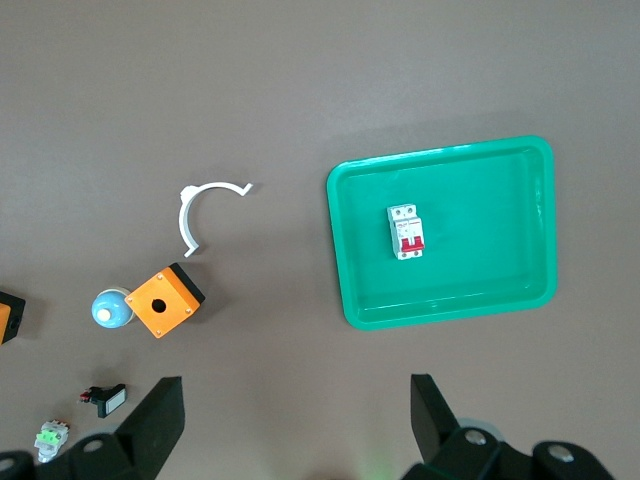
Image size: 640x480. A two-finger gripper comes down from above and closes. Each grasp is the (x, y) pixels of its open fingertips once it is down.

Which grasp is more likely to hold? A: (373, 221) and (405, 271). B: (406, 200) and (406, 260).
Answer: B

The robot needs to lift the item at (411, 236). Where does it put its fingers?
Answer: [[387, 234], [425, 228]]

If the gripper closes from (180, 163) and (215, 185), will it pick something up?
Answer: No

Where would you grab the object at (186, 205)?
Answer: [[180, 185], [200, 203]]

